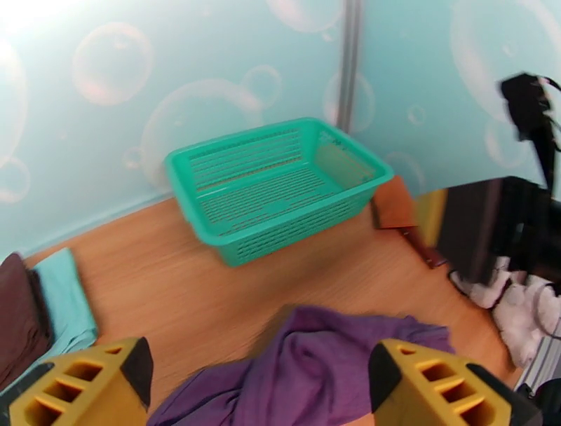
To keep a napkin apart from the teal cloth at [74, 328], which side of the photo, left or right, should it be placed on? Right.
Facing the same way as the lens, would the brown cloth at [26, 330] be off to your right or left? Left.
Splitting the image down the middle and listing items per half, on which half's list, right or left, does the teal cloth at [74, 328] appear? Left.
